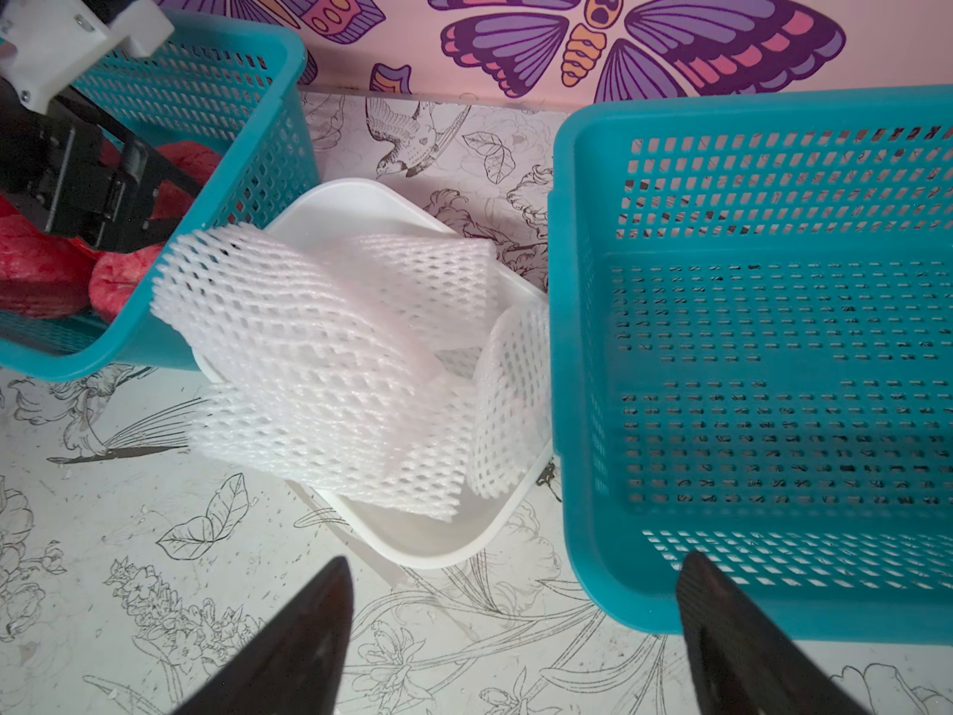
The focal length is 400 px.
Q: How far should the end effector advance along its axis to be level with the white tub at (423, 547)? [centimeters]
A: About 8.2 centimeters along the axis.
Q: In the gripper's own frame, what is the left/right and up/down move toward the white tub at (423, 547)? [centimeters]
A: Move 4.9 centimeters to the left and 9.1 centimeters down.
